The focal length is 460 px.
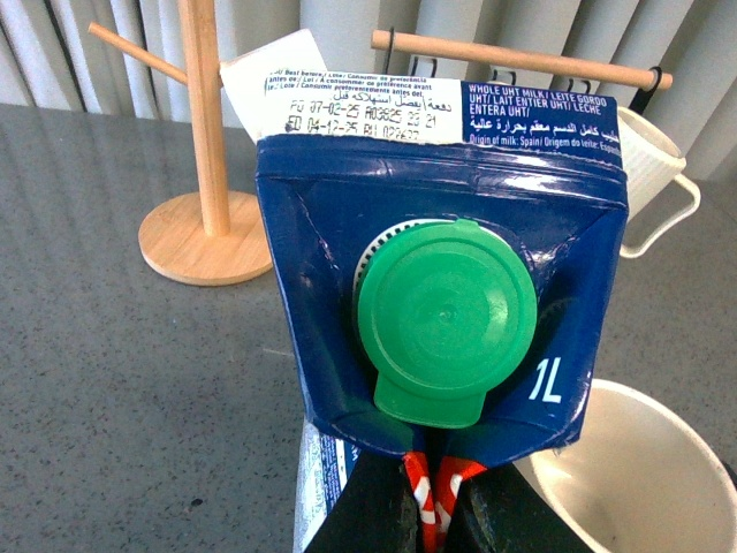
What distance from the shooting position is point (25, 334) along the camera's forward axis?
0.309 metres

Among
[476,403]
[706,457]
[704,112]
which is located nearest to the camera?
[476,403]

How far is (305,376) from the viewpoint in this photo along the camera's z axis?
0.073m

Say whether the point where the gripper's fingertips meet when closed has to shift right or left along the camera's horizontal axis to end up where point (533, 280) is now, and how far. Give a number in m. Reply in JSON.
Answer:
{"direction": "right", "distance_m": 0.021}

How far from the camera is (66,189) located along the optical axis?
1.455ft

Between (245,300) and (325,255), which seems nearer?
(325,255)

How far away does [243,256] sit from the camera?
0.385 metres

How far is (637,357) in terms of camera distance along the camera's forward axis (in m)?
0.382

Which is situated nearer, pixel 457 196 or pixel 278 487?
pixel 457 196

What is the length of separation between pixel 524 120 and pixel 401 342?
48 mm

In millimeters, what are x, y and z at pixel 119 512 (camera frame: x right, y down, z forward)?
(-129, 118, 235)

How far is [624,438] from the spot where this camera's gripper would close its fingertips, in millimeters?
197

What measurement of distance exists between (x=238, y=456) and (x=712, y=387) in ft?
1.204

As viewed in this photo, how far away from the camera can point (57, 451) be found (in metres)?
0.253

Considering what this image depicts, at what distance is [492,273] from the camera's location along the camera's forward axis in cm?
7.4

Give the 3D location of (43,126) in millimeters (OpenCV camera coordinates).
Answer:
(-381, -185, 532)

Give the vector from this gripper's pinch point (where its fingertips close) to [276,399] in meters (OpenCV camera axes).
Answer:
(-0.069, 0.054, 0.199)

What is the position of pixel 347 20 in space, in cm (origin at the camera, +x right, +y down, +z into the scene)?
(-2.4, -28.7, 49.6)

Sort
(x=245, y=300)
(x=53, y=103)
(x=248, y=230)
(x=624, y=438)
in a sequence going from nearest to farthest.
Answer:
(x=624, y=438) → (x=245, y=300) → (x=248, y=230) → (x=53, y=103)

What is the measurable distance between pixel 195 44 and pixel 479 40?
0.371m

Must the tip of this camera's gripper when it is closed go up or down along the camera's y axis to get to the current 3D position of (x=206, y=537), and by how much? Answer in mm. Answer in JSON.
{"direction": "down", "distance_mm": 108}

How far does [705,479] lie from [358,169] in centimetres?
22.6

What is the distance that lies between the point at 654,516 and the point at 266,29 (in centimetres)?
55.3

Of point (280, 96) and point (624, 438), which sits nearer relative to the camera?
point (280, 96)

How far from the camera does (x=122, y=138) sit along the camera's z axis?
538 millimetres

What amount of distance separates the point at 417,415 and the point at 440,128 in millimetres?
51

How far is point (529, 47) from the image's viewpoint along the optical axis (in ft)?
1.742
